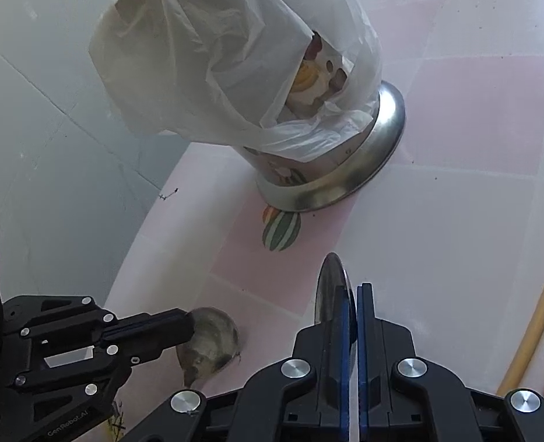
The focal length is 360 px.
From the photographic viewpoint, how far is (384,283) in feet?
0.542

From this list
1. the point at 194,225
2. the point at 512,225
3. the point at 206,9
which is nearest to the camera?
the point at 206,9

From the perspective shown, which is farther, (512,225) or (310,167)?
(310,167)

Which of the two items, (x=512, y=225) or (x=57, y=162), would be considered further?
(x=57, y=162)

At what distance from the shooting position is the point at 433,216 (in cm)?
16.4

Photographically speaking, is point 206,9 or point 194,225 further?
point 194,225

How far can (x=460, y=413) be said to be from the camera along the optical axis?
0.057 m

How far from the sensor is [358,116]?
16.9 cm

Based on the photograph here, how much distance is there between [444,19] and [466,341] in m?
0.253

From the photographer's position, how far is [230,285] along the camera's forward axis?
23.7 centimetres

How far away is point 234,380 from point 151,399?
0.091m

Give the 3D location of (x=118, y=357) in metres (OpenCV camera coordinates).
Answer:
(-0.084, 0.069, 0.167)

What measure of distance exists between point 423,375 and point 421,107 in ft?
0.596

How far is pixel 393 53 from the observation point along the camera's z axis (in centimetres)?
25.1

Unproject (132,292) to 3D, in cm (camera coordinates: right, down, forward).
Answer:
(-13.5, 6.6, 32.0)

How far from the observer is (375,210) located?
19.0 centimetres

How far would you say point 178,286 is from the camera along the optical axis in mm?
276

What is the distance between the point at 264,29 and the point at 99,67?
85 mm

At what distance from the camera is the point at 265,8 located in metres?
0.117

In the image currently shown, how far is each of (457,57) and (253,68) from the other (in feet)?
0.540

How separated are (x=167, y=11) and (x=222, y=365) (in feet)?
0.595

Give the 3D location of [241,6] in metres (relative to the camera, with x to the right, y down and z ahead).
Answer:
(-0.015, -0.076, 0.114)

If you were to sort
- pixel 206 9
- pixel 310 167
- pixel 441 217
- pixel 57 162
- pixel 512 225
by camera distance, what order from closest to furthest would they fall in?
1. pixel 206 9
2. pixel 512 225
3. pixel 441 217
4. pixel 310 167
5. pixel 57 162
